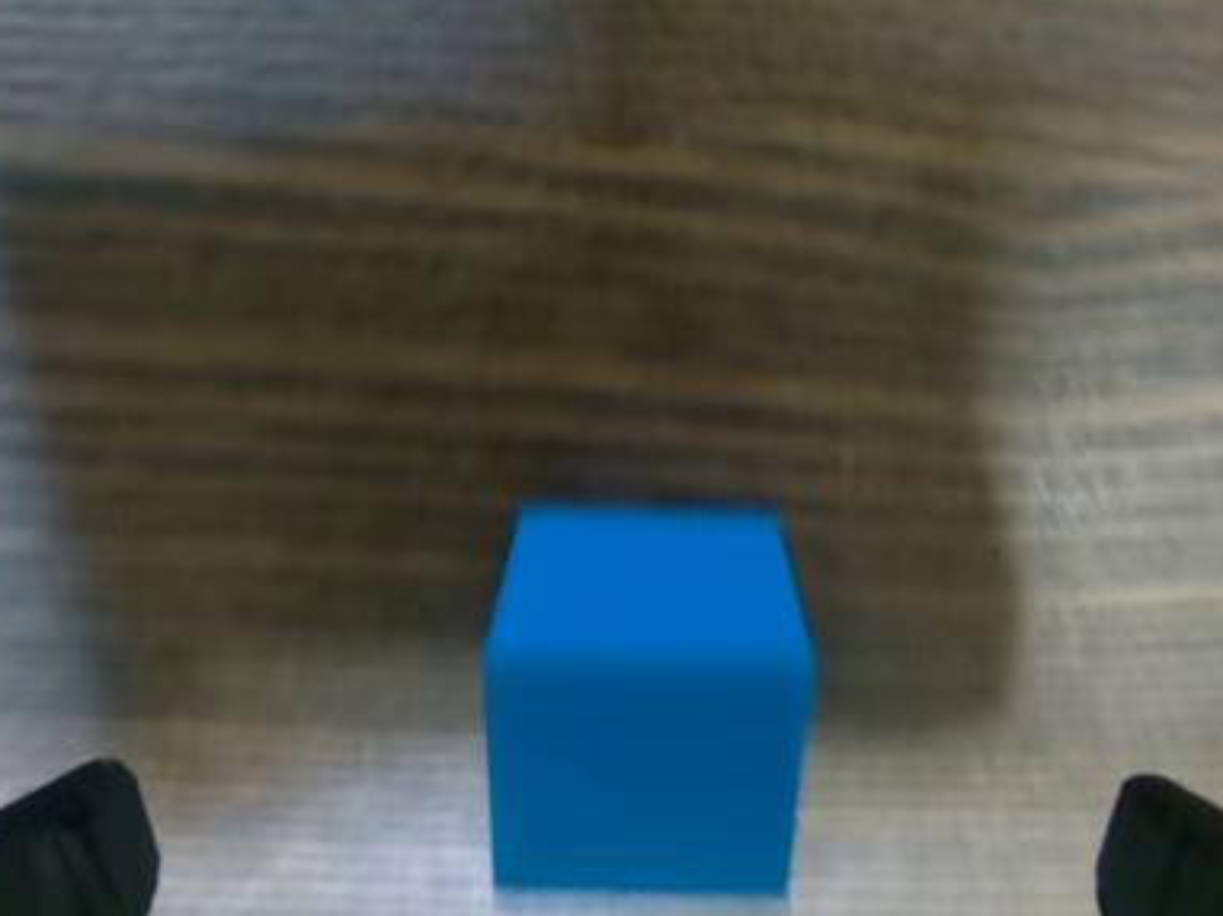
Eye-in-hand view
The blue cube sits 81 millimeters from the camera.
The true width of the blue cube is 26 millimeters.
